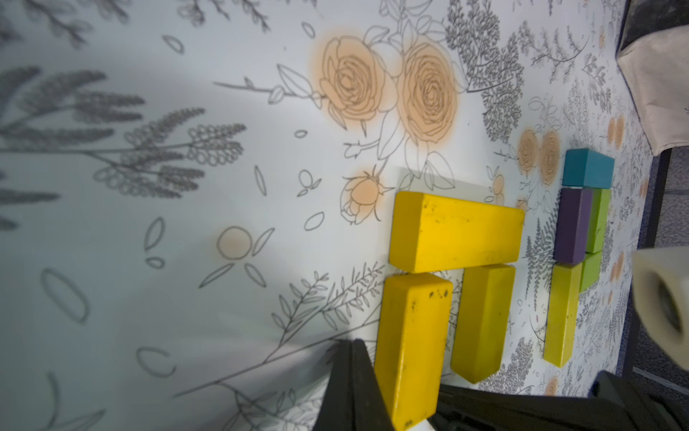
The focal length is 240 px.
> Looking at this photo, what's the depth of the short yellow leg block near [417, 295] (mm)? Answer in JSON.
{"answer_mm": 94}
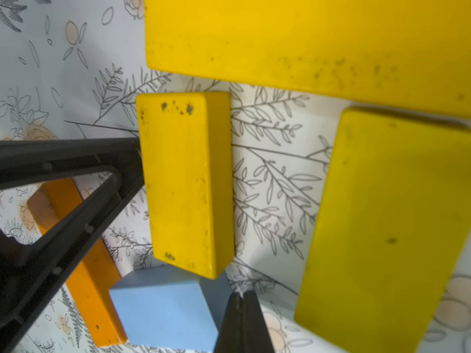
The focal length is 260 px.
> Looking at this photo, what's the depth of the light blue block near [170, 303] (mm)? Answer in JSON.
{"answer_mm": 102}
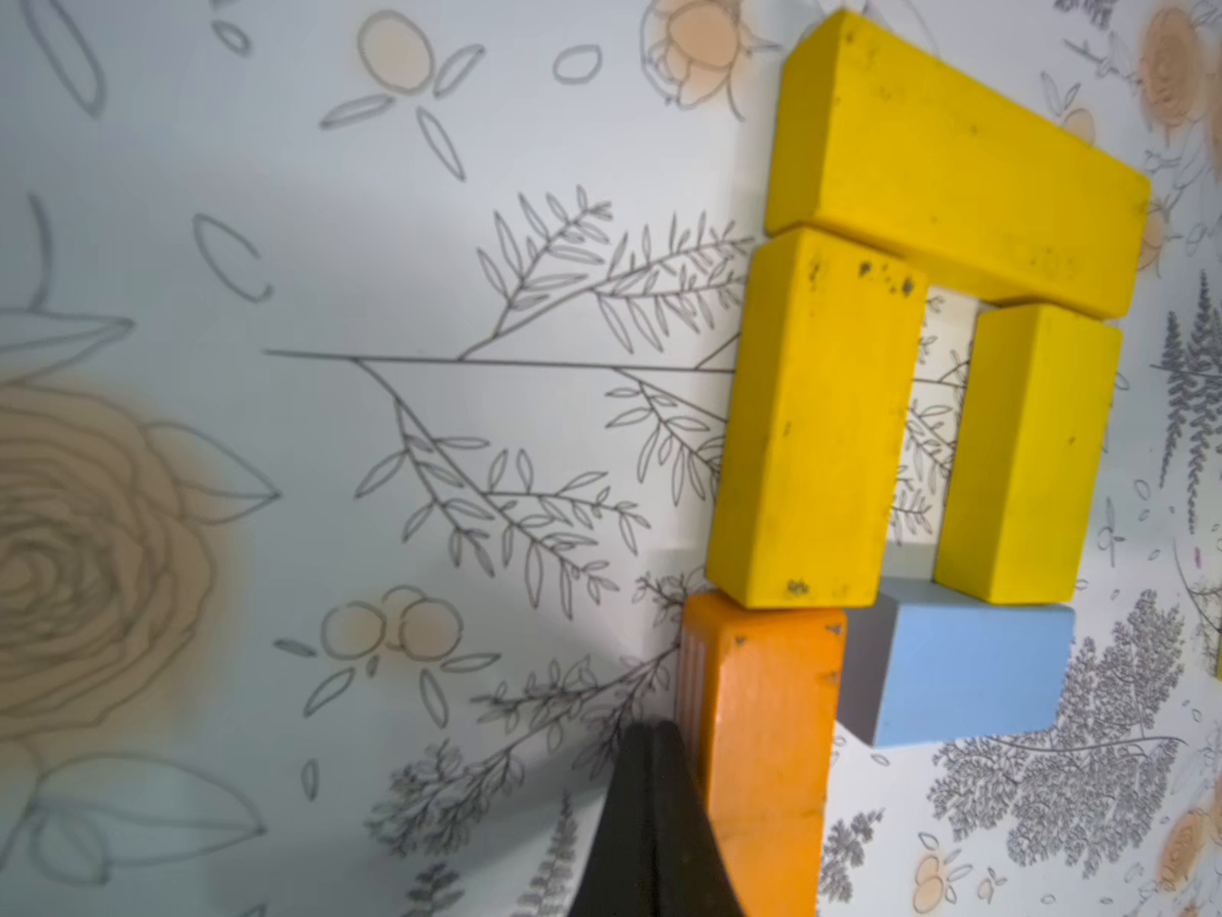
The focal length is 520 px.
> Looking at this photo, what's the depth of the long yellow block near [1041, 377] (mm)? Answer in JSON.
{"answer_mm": 108}
